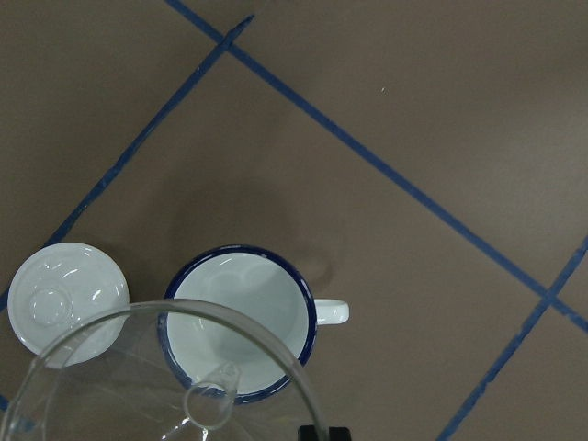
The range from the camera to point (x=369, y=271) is 40.2 cm.
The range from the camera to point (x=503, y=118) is 41.3 cm.
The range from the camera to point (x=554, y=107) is 41.5 cm.
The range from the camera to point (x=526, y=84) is 41.6 cm.
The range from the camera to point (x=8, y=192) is 39.9 cm.
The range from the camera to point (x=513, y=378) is 39.8 cm.
